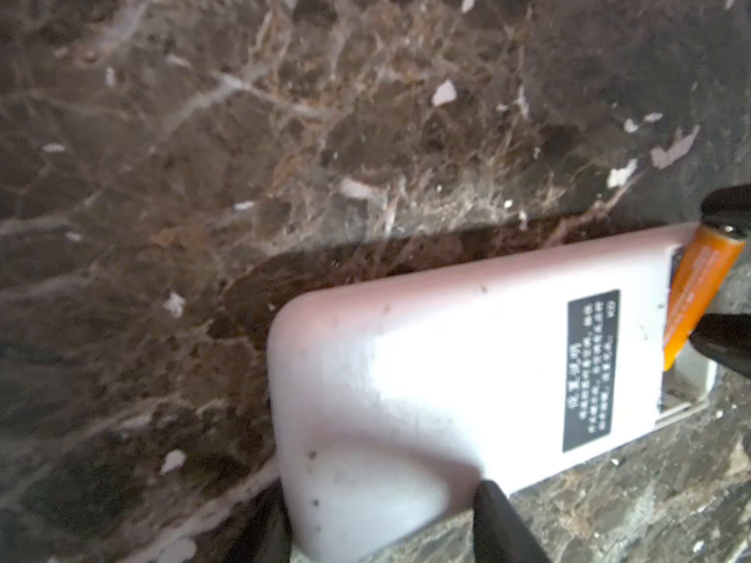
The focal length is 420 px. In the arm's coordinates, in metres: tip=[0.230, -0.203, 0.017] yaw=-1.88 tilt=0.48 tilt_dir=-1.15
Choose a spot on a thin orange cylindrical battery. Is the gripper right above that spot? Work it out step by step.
Thin orange cylindrical battery: at (712, 251)
Going straight down, the gripper lands at: (374, 507)
Gap right in the picture ≈ 0.086 m
Gap up in the picture ≈ 0.052 m
Picture right, in the arm's axes = (cos(yaw), sin(yaw)) = (cos(-1.88), sin(-1.88)) = (-0.304, -0.953)
Picture up, in the arm's axes = (-sin(yaw), cos(yaw)) = (0.953, -0.304)
Move = gap right × picture right + gap up × picture up = 0.086 × (-0.304, -0.953) + 0.052 × (0.953, -0.304) = (0.023, -0.098) m
Target = tip + move = (0.230, -0.203) + (0.023, -0.098) = (0.253, -0.301) m
Distance to move = √(0.023² + (-0.098)²) = 0.101 m
Lined up (within 0.02 m)? 0.101 ≥ 0.02, so no
